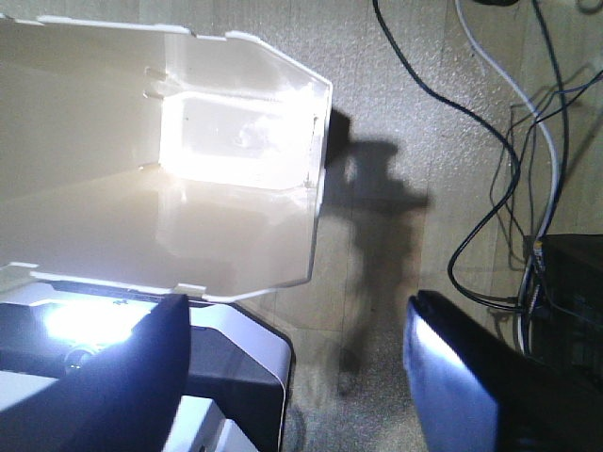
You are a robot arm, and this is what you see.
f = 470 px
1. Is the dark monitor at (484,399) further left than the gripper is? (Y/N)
N.
